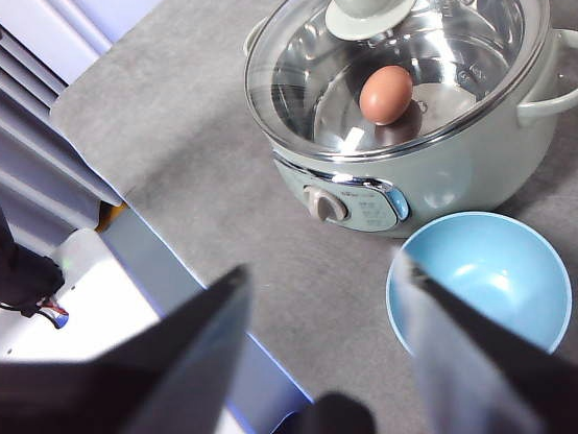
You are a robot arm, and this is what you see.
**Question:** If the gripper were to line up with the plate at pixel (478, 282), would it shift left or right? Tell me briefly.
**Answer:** The answer is right.

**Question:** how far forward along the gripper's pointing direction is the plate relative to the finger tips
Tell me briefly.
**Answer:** Roughly 19.9 centimetres.

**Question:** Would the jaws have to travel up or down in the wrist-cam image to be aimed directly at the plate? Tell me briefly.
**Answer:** Needs to go down.

